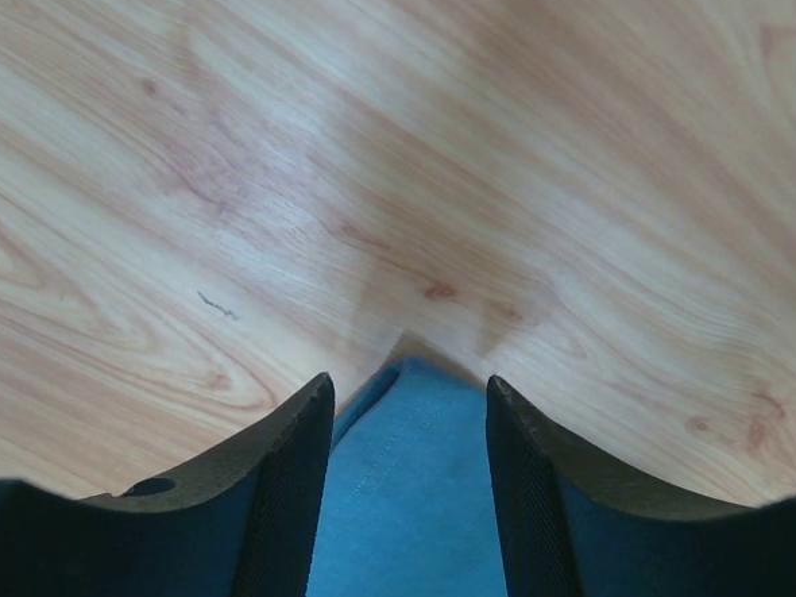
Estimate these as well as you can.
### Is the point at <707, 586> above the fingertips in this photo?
No.

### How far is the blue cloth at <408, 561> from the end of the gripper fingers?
About 0.090m.

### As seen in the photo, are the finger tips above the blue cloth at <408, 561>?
Yes.

